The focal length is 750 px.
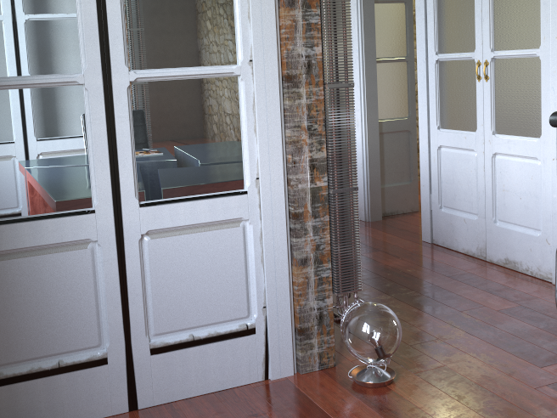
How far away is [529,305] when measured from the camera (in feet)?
11.7

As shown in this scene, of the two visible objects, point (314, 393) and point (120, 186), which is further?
point (314, 393)

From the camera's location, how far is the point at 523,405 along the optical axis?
102 inches

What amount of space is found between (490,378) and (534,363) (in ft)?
0.76

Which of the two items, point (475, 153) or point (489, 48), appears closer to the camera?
point (489, 48)

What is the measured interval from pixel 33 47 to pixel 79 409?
48.2 inches

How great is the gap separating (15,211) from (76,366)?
567mm

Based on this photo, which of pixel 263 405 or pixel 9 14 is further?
pixel 263 405

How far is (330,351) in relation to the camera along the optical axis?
9.69 ft

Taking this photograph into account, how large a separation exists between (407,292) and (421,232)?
1333mm

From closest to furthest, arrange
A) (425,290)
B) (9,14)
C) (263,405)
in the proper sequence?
1. (9,14)
2. (263,405)
3. (425,290)

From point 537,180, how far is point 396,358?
1.41 metres

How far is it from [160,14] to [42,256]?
896 millimetres

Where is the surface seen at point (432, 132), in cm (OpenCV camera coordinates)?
(95, -48, 463)

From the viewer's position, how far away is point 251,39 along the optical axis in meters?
2.65

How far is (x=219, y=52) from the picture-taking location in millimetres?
2623

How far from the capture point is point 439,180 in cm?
464

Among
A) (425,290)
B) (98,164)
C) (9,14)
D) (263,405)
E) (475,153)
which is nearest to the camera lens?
(9,14)

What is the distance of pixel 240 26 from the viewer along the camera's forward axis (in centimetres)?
263

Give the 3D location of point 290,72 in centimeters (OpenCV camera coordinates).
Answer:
(4, -50, 270)

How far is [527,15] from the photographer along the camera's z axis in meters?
3.77

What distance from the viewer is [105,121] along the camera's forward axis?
2486 millimetres

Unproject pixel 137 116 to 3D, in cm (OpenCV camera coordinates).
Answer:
(-48, -31, 254)
